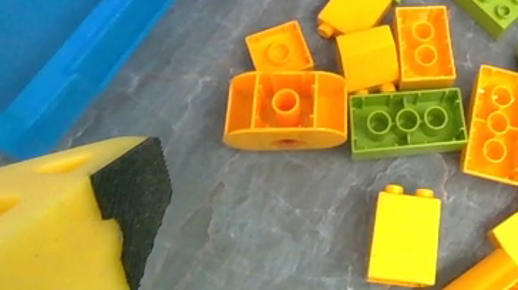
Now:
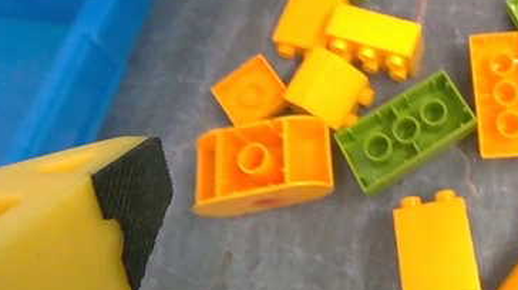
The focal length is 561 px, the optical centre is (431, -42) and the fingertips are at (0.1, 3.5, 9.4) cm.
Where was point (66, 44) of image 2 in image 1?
out of view
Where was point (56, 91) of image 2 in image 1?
[123, 0]
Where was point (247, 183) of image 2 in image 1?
[277, 121]
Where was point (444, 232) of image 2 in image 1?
[416, 224]
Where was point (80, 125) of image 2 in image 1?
[130, 34]
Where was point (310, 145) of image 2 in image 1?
[331, 101]
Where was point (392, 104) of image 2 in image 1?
[405, 95]
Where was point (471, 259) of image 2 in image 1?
[433, 254]
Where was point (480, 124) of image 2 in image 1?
[469, 142]
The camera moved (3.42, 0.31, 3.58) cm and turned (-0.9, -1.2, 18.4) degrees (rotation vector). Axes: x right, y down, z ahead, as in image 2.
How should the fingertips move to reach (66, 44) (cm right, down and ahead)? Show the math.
In image 1: out of view, so can't triangulate
Depth by eye ≈ 26.8 cm
Right of the camera ≈ -17.6 cm
Down from the camera ≈ 4.2 cm
From the fingertips = (right, down, depth) − fingertips = (-17.6, 4.2, 26.8) − (0.1, 3.5, 9.4) = (-17.7, 0.7, 17.4) cm
Is that point where the fingertips would close? no
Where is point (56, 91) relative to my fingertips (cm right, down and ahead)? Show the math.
In image 1: (123, 0)
Lens distortion: small
Corrected for the turn = (123, 0) rotated by (0.9, 1.2, -18.4) degrees = (166, 83)
Disparity in x = 166 − 56 = 110 px
Pixels from centre = 166 − 431 = -265 px
Depth = (focal length × move right − pixels from centre × move ahead) / disparity = (561 × 3.42 − (-265) × 3.58) / 110 = (1918.62 − (-948.7)) / 110 = 2867.32 / 110 = 26.1 cm
Right of the camera ≈ -17.7 cm
Down from the camera ≈ 6.3 cm
From the fingertips = (right, down, depth) − fingertips = (-17.7, 6.3, 26.1) − (0.1, 3.5, 9.4) = (-17.8, 2.8, 16.7) cm
Is that point where the fingertips would close? no
